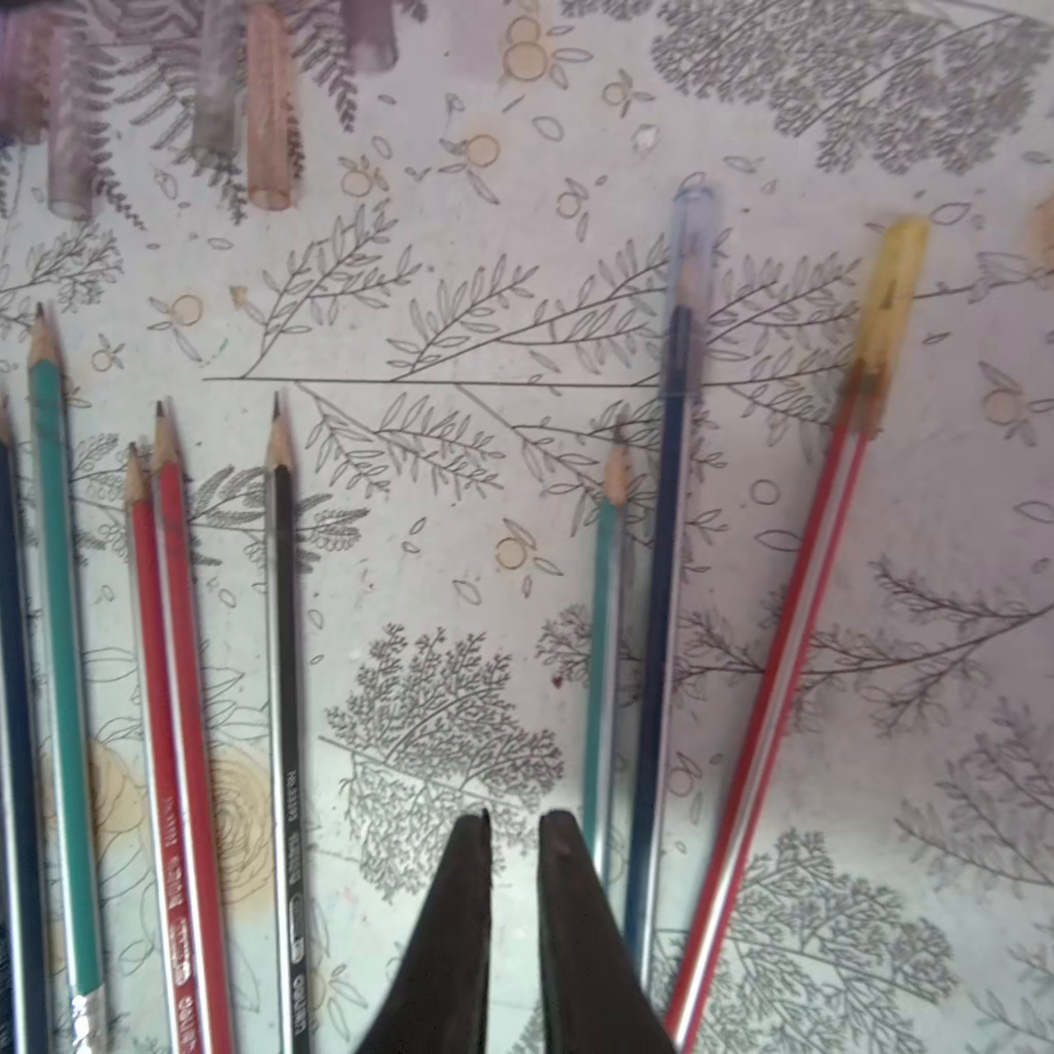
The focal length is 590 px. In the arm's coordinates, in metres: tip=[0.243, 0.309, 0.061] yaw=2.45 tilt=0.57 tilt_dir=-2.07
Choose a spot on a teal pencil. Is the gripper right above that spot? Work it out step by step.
Teal pencil: pixel (84, 968)
Where the gripper would land: (539, 763)
Gap right in the picture ≈ -0.116 m
Gap up in the picture ≈ -0.051 m
Picture right, in the arm's axes = (cos(yaw), sin(yaw)) = (cos(2.45), sin(2.45)) = (-0.770, 0.638)
Picture up, in the arm's axes = (-sin(yaw), cos(yaw)) = (-0.638, -0.770)
Move = gap right × picture right + gap up × picture up = -0.116 × (-0.770, 0.638) + (-0.051) × (-0.638, -0.770) = (0.122, -0.035) m
Goal = tip + move = (0.243, 0.309) + (0.122, -0.035) = (0.365, 0.274) m
Distance to move = √(0.122² + (-0.035)²) = 0.127 m
Lined up (within 0.02 m)? 0.127 ≥ 0.02, so no
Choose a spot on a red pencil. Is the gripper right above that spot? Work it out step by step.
Red pencil: pixel (137, 499)
Where the gripper would land: (539, 763)
Gap right in the picture ≈ -0.106 m
Gap up in the picture ≈ 0.061 m
Picture right, in the arm's axes = (cos(yaw), sin(yaw)) = (cos(2.45), sin(2.45)) = (-0.770, 0.638)
Picture up, in the arm's axes = (-sin(yaw), cos(yaw)) = (-0.638, -0.770)
Move = gap right × picture right + gap up × picture up = -0.106 × (-0.770, 0.638) + 0.061 × (-0.638, -0.770) = (0.043, -0.115) m
Goal = tip + move = (0.243, 0.309) + (0.043, -0.115) = (0.286, 0.194) m
Distance to move = √(0.043² + (-0.115)²) = 0.123 m
Lined up (within 0.02 m)? 0.123 ≥ 0.02, so no
